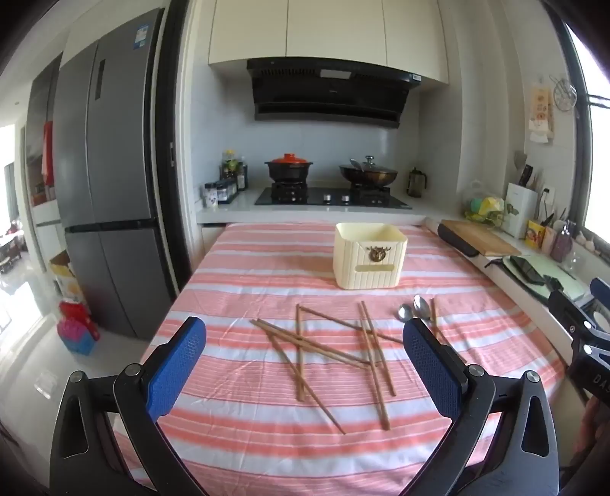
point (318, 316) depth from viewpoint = 47 centimetres
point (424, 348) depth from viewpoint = 8 centimetres
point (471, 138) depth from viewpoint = 90 centimetres
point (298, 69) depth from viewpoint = 91 centimetres
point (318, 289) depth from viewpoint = 56 centimetres
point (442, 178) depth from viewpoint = 114 centimetres
